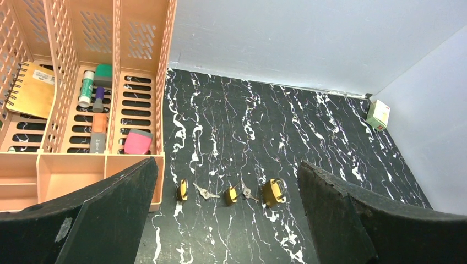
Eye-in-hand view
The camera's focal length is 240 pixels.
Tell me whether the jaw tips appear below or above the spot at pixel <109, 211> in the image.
In the image, the jaw tips are above the spot at pixel <109, 211>.
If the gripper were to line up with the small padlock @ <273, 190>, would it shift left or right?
I'm going with right.
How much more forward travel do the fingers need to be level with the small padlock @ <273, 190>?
About 0.134 m, forward only.
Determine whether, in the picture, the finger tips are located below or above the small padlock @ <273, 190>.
The finger tips appear above the small padlock @ <273, 190> in the picture.
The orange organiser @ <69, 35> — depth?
About 0.413 m.
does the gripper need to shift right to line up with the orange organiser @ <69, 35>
Nope.
